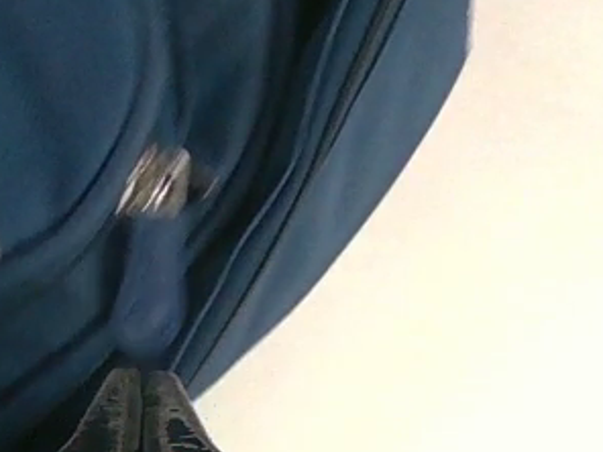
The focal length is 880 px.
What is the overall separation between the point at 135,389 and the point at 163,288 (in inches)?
2.04

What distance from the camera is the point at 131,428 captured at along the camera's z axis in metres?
0.110

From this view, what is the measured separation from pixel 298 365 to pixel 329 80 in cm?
9.2

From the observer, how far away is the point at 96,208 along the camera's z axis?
173 millimetres

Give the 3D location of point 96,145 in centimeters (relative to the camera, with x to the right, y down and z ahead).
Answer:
(-4.2, -1.6, 17.5)

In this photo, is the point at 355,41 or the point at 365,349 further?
the point at 365,349

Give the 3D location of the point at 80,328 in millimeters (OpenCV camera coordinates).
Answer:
(-46, 21, 176)

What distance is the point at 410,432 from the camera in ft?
0.809

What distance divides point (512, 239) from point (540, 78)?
1.90 inches

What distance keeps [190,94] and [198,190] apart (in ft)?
0.069

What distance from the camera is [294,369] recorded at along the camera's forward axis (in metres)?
0.250

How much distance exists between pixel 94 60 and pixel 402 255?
0.114m

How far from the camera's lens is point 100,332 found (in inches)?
6.95

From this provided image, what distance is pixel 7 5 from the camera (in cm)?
17.7

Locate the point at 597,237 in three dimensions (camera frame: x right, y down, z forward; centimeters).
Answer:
(8.0, 0.4, 26.0)

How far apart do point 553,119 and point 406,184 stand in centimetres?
4.5

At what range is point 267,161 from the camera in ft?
0.633

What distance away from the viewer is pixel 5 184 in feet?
0.556

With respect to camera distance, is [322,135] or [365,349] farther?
[365,349]

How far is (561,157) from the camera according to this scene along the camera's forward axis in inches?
10.42
